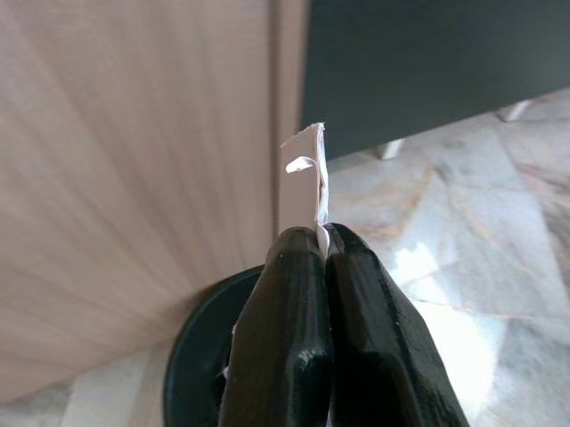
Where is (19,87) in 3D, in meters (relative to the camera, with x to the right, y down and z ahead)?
(-0.117, -0.055, 0.156)

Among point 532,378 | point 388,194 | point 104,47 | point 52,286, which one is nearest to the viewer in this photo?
point 104,47

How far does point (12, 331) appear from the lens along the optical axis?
338 millimetres

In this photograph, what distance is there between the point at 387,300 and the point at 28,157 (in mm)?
201

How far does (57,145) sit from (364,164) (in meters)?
0.773

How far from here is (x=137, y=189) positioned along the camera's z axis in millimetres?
244

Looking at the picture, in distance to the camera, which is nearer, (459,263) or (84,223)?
(84,223)

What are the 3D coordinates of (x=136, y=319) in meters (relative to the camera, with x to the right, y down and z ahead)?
(-0.187, 0.131, 0.447)

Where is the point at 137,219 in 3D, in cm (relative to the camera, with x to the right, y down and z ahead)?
(-11.3, 0.4, 27.1)

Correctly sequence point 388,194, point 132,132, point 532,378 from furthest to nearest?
point 388,194 > point 532,378 > point 132,132

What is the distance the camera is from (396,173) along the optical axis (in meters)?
0.882

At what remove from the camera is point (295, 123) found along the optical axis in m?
0.258

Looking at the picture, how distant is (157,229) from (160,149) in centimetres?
9.6

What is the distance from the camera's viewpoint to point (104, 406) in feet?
2.076

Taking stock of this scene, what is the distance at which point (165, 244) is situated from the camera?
0.320 meters

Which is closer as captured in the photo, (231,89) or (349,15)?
(231,89)

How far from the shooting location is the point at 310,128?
137 mm

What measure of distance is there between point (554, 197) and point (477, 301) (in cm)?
36.0

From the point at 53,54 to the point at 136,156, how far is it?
0.244 feet

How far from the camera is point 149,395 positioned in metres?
0.643

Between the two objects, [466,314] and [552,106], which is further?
[552,106]

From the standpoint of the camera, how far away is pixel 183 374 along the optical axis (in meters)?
0.439

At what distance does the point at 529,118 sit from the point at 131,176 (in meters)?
1.095
